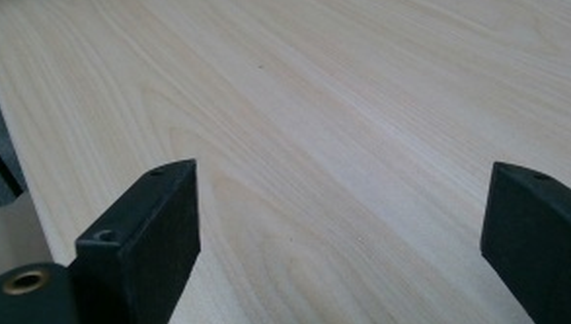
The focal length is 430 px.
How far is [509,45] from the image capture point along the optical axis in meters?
0.20

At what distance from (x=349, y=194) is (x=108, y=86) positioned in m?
0.15

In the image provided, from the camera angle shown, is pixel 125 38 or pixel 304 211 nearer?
pixel 304 211

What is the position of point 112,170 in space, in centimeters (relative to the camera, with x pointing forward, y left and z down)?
(19.3, 7.8, 0.4)

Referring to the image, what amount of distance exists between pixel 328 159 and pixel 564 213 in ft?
0.35

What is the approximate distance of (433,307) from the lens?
0.13 m

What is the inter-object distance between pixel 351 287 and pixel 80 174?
0.432 ft

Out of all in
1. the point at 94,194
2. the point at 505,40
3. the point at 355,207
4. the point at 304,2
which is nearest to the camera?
the point at 355,207

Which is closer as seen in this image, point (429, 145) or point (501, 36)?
point (429, 145)

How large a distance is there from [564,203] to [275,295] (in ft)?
0.30

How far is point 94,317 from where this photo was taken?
0.07 metres

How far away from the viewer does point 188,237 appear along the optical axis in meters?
0.09

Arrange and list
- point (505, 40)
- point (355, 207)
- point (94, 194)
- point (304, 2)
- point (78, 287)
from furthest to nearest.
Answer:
1. point (304, 2)
2. point (505, 40)
3. point (94, 194)
4. point (355, 207)
5. point (78, 287)

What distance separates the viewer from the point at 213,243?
0.16m

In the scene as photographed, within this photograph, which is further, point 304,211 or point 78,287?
point 304,211

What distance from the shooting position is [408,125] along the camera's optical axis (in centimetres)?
18.0

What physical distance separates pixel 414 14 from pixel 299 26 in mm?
66

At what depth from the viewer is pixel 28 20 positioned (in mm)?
307

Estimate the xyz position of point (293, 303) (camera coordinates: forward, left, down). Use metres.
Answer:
(0.139, -0.003, 0.046)

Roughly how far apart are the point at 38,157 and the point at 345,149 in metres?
0.15

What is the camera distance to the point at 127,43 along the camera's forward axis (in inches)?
10.38

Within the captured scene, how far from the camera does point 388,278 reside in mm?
139

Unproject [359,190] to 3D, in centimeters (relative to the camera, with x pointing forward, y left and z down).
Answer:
(16.3, -2.9, 1.1)
